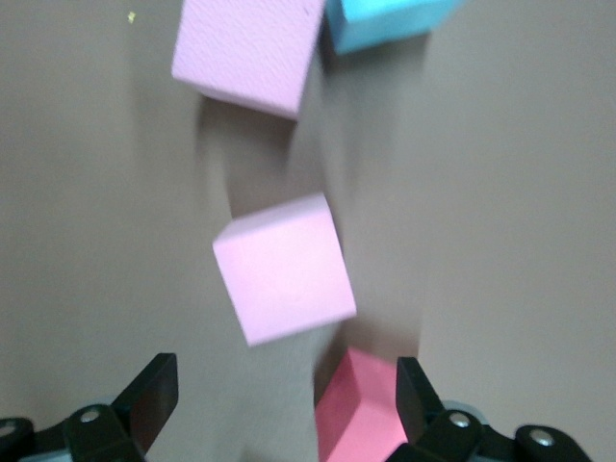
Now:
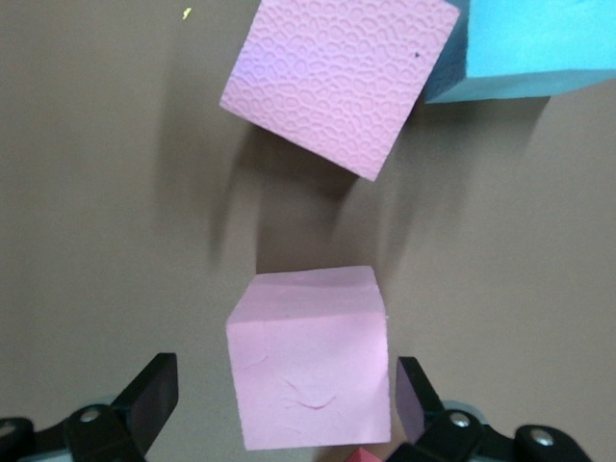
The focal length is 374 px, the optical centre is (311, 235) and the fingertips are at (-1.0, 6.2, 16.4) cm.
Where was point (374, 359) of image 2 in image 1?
[330, 251]
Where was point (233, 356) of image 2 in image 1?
[223, 269]
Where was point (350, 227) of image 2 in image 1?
[299, 166]
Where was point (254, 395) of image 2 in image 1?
[246, 298]
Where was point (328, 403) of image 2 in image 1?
[302, 294]
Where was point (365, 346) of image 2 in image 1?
[321, 241]
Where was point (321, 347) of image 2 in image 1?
[287, 250]
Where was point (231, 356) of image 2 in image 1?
[221, 270]
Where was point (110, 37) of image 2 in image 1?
[74, 47]
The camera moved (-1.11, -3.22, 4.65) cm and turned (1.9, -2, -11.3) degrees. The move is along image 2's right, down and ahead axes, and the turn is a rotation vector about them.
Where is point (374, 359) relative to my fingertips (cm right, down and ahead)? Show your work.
In image 1: (330, 251)
Lens distortion: small
Corrected for the turn = (330, 251) rotated by (-1.9, 2, 11.3) degrees = (338, 268)
Disparity in y = 268 - 359 = -91 px
Pixels from centre = 268 - 235 = 33 px
Depth = (focal length × move down - pixels from centre × move ahead) / disparity = (374 × (-3.22) - 33 × 4.65) / (-91) = (-1204.28 - 153.45) / (-91) = -1357.73 / (-91) = 14.9 cm
Right of the camera = (x - centre x) × depth / focal length = (374 - 311) × 14.9 / 374 = 2.5 cm
Down from the camera = (y - centre y) × depth / focal length = (359 - 235) × 14.9 / 374 = 4.9 cm
From the fingertips = (right, down, depth) - fingertips = (2.5, 4.9, 14.9) - (-1.0, 6.2, 16.4) = (3.5, -1.3, -1.5) cm
Between the fingers? maybe
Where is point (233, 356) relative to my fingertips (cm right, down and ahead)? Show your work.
In image 1: (223, 269)
Lens distortion: small
Corrected for the turn = (223, 269) rotated by (-1.9, 2, 11.3) degrees = (230, 265)
Disparity in y = 265 - 356 = -91 px
Pixels from centre = 265 - 235 = 30 px
Depth = (focal length × move down - pixels from centre × move ahead) / disparity = (374 × (-3.22) - 30 × 4.65) / (-91) = (-1204.28 - 139.5) / (-91) = -1343.78 / (-91) = 14.8 cm
Right of the camera = (x - centre x) × depth / focal length = (233 - 311) × 14.8 / 374 = -3.1 cm
Down from the camera = (y - centre y) × depth / focal length = (356 - 235) × 14.8 / 374 = 4.8 cm
From the fingertips = (right, down, depth) - fingertips = (-3.1, 4.8, 14.8) - (-1.0, 6.2, 16.4) = (-2.1, -1.4, -1.6) cm
Between the fingers? maybe
